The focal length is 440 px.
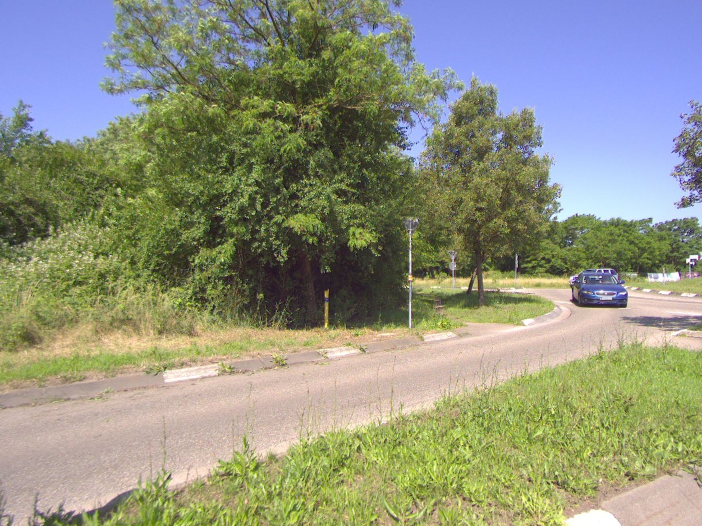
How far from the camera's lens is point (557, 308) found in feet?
57.6

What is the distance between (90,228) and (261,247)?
6738mm

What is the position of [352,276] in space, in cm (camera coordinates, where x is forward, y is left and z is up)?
(1585, -3, -47)

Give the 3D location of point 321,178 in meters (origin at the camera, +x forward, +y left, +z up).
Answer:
(11.23, 0.76, 2.07)

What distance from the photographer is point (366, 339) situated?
9.47 metres

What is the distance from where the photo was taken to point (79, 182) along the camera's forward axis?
17012 mm

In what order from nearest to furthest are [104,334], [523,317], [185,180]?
[104,334], [185,180], [523,317]

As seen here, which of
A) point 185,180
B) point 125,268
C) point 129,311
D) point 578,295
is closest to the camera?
point 129,311

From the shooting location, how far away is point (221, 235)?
10.5 meters

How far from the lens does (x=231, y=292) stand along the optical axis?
10682 mm

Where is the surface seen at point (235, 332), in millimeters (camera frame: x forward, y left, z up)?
(9468, 2494, -1429)

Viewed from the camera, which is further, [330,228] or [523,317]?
[523,317]

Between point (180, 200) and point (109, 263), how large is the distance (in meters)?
2.58

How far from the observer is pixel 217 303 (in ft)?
40.1

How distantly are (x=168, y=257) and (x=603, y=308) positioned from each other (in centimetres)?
1540

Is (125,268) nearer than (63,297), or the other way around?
(63,297)

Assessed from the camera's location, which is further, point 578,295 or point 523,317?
point 578,295

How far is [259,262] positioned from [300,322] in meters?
2.19

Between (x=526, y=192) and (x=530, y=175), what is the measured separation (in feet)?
2.94

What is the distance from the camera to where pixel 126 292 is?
1002 centimetres

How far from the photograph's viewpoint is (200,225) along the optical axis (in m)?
10.2

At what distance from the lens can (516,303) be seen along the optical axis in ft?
60.7

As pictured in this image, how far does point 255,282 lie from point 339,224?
305cm
